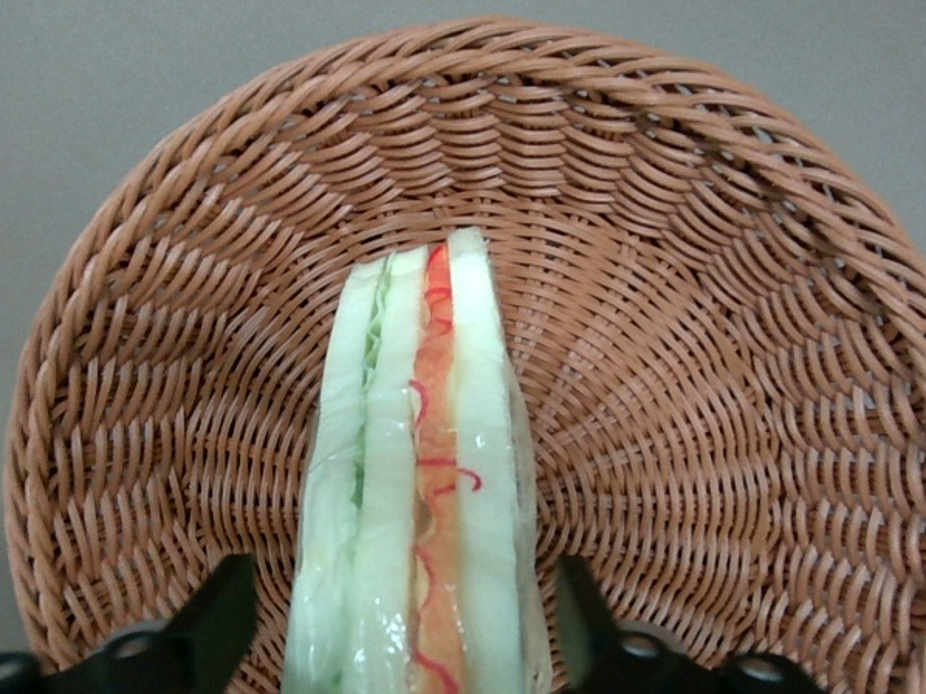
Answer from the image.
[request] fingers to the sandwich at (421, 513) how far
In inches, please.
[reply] 1.5 inches
